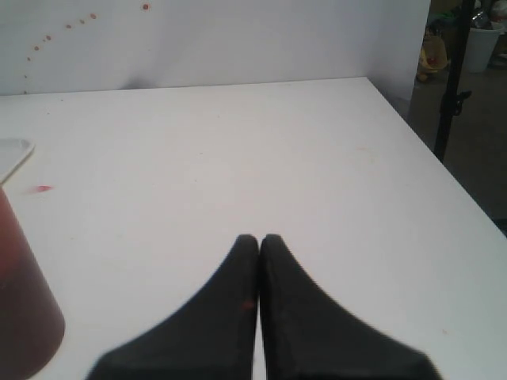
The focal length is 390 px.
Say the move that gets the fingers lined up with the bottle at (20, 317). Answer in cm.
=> That's 14.9 centimetres left and 10.0 centimetres down.
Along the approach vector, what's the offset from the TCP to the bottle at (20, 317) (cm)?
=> 10.6 centimetres.
